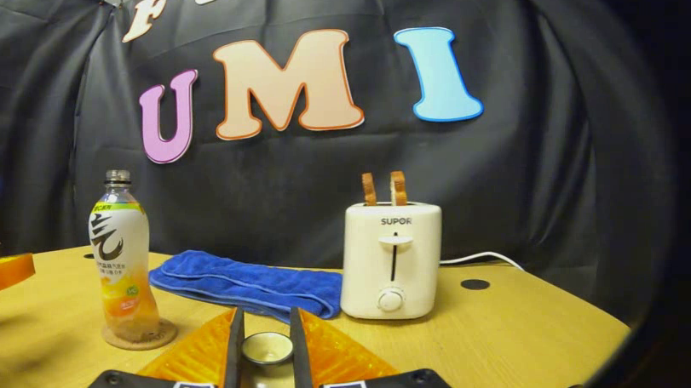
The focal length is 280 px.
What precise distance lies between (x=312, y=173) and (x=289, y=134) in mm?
126

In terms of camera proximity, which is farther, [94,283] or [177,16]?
[177,16]

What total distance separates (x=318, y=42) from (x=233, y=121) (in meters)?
0.343

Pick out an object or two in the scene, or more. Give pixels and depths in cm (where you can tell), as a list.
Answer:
- bottle (122, 266): 18.8 cm
- lid (267, 349): 10.9 cm
- coaster (140, 336): 19.8 cm
- folded blue towel (248, 283): 39.2 cm
- white toaster (391, 259): 33.6 cm
- table (516, 339)

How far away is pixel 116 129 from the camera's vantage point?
2.195 feet

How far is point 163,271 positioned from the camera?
0.403 meters

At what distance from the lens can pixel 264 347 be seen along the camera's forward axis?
110 mm

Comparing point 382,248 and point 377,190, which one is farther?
point 377,190

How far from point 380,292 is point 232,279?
9.27 inches

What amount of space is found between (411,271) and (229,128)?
582 millimetres

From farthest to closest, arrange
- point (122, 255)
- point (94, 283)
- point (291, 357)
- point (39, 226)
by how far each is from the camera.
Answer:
point (39, 226) → point (94, 283) → point (122, 255) → point (291, 357)

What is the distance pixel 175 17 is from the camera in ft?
2.180

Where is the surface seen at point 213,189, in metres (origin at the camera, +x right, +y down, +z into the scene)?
(-0.351, -0.014, 0.666)

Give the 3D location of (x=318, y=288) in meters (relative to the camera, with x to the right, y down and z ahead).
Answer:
(-0.036, 0.168, 0.406)

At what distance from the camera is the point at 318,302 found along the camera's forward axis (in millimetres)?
366

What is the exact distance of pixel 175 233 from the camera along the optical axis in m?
0.678

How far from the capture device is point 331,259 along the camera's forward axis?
658mm

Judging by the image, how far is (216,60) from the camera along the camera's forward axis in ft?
2.114
